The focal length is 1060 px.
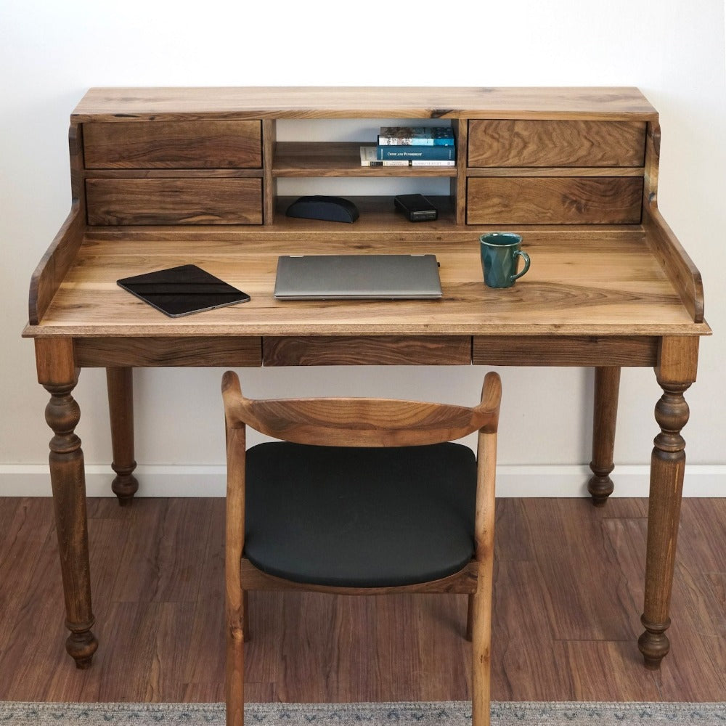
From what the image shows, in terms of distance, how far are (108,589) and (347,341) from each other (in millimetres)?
920

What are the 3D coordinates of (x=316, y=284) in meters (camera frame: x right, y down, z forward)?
(-0.09, -0.15, 2.04)

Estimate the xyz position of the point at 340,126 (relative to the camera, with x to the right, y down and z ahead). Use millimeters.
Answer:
(-53, -549, 2473)

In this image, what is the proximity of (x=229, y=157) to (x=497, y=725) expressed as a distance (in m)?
1.29

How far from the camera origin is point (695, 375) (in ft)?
6.34

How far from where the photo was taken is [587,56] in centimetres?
242

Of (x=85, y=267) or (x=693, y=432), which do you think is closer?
(x=85, y=267)

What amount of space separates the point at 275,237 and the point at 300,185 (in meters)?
0.25

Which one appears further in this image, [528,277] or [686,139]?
[686,139]

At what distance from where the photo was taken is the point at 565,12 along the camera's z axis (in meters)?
2.38

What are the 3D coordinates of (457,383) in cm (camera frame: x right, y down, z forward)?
(24, 5, 270)

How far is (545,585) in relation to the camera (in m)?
2.45

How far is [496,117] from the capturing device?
2.25 metres

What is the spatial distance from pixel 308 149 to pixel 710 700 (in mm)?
1453

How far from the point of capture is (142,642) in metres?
2.26

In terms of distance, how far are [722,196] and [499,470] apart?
88 cm

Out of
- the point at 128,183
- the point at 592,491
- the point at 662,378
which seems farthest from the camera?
the point at 592,491

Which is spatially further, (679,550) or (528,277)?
(679,550)

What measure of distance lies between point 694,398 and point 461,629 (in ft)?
3.02

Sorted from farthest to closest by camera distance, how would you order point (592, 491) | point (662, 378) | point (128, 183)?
1. point (592, 491)
2. point (128, 183)
3. point (662, 378)

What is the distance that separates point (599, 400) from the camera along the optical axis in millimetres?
2660

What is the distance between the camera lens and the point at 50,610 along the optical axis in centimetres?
236

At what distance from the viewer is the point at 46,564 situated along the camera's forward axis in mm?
2523
